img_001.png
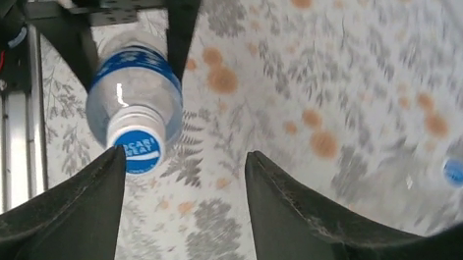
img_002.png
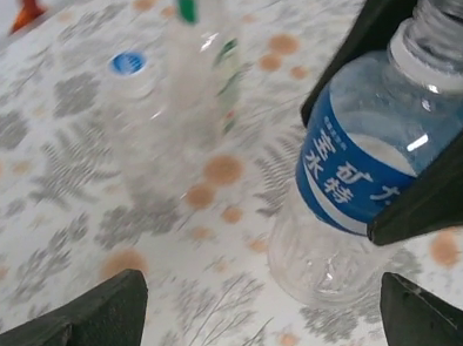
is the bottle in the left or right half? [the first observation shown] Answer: left
